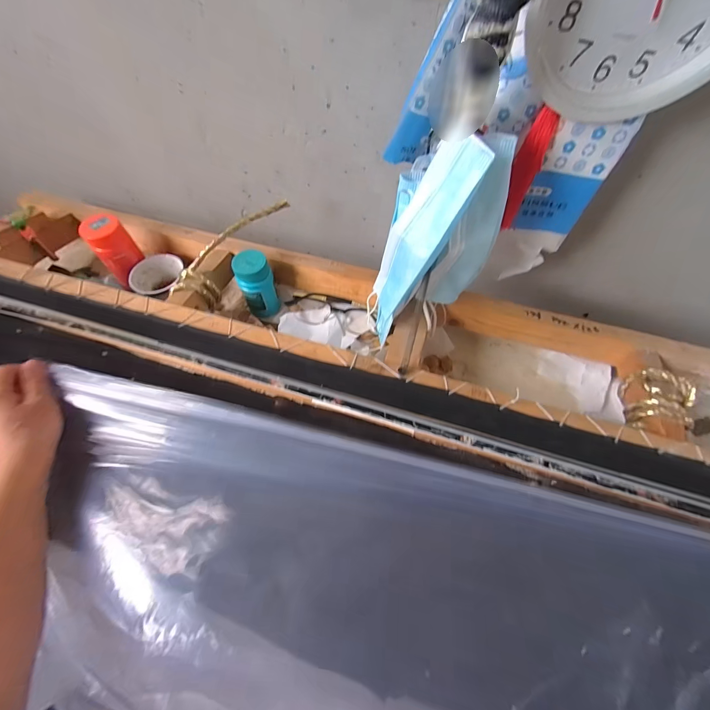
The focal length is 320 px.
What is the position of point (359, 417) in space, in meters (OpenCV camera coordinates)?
(0.006, 0.074, 0.385)

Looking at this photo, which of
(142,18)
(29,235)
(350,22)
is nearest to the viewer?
(350,22)

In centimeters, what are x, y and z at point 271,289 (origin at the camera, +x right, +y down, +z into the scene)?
(-11.5, -9.0, 44.4)

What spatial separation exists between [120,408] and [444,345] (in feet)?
1.333

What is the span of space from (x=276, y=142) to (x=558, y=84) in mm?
318

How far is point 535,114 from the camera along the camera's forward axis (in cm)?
28.3

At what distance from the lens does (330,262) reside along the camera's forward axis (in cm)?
45.1

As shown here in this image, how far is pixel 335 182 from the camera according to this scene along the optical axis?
1.509ft

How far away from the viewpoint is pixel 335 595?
0.357 meters

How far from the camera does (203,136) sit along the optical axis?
1.444 feet

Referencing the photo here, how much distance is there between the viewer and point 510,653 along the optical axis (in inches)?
11.19

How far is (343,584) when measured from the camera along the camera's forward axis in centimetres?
36.1

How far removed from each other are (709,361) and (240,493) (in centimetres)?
56.3

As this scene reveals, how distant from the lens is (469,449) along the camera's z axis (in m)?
0.370

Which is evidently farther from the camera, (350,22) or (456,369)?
(456,369)

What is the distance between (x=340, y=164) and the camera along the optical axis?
1.430ft

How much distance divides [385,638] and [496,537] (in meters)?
0.153

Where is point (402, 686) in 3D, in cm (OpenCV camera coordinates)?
(4.5, 31.5, 30.8)

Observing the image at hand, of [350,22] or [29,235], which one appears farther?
[29,235]

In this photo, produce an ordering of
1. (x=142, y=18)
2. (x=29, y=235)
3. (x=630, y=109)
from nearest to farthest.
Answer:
(x=630, y=109) → (x=142, y=18) → (x=29, y=235)

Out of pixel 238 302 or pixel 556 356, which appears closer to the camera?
pixel 556 356

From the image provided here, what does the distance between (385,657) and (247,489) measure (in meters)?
0.217

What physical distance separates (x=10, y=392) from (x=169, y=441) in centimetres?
16.5
